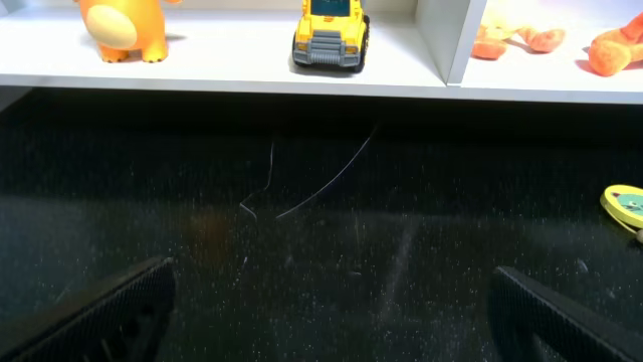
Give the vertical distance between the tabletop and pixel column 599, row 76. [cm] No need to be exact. 9
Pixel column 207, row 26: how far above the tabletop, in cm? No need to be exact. 10
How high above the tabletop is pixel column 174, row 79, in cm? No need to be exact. 9
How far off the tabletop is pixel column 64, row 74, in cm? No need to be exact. 9
